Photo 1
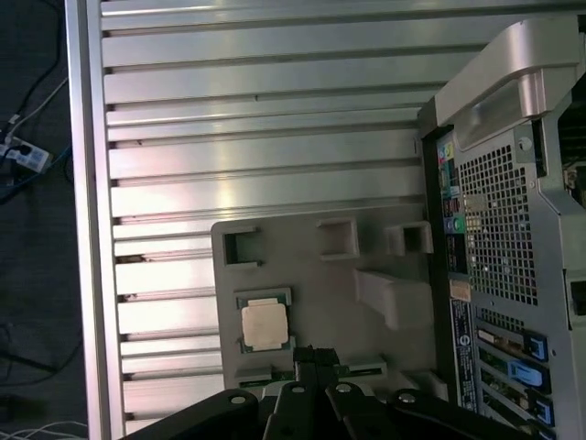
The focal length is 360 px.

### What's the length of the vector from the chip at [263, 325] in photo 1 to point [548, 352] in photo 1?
0.227 m

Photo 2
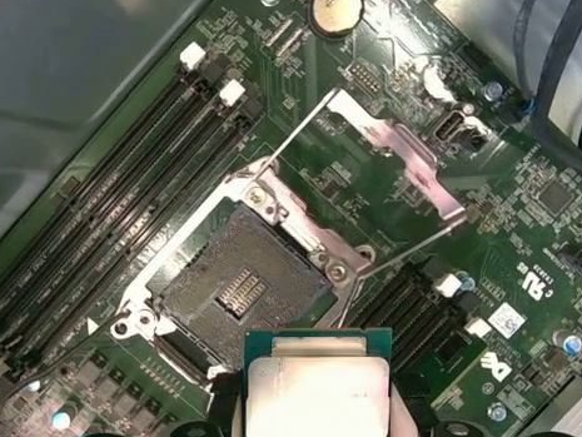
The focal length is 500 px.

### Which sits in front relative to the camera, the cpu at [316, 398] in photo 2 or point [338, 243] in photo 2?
the cpu at [316, 398] in photo 2

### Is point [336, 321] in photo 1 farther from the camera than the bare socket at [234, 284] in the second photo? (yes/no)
yes

